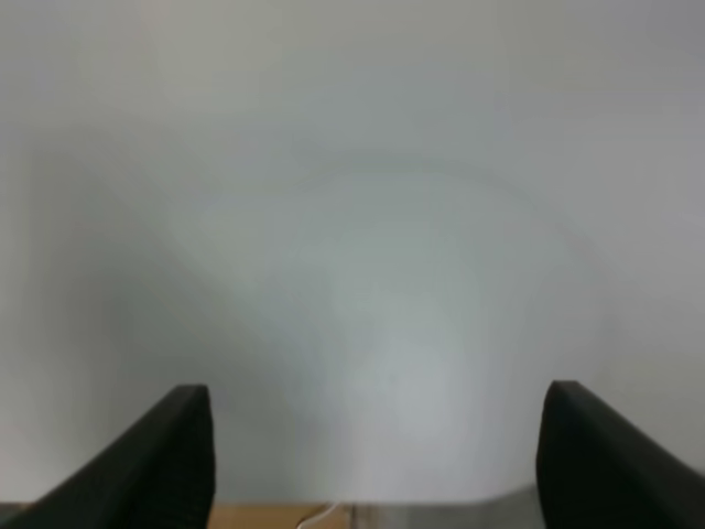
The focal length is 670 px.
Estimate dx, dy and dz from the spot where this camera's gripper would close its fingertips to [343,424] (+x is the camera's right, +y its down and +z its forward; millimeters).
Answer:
(-9, 27, 123)

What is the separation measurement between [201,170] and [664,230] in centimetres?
14.7

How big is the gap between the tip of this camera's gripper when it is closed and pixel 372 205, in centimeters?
9.9

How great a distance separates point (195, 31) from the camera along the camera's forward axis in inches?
7.46

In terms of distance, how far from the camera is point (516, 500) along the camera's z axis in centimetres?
26.5

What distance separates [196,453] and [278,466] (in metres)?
0.135

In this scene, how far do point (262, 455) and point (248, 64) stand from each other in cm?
14.2

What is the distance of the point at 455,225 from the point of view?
0.212 metres

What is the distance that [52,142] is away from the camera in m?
0.199

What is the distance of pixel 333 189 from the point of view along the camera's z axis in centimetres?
20.7

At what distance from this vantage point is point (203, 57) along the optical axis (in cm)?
19.2

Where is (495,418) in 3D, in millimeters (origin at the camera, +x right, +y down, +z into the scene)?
(50, 55, 247)

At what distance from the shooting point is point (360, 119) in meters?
0.200

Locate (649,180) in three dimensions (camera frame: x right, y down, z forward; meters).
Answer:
(0.091, -0.028, 0.210)

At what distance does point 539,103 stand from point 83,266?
14.9 cm

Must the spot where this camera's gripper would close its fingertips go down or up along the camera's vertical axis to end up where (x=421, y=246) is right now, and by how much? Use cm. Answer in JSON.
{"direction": "up", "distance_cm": 3.7}

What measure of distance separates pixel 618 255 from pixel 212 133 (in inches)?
5.26

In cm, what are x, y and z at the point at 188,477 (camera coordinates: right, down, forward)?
(-2.9, 3.6, 11.7)

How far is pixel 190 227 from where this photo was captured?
0.209 metres

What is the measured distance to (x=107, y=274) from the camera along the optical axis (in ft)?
0.699

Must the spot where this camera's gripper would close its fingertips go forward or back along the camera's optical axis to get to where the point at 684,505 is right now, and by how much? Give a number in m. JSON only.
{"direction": "back", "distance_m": 0.042}
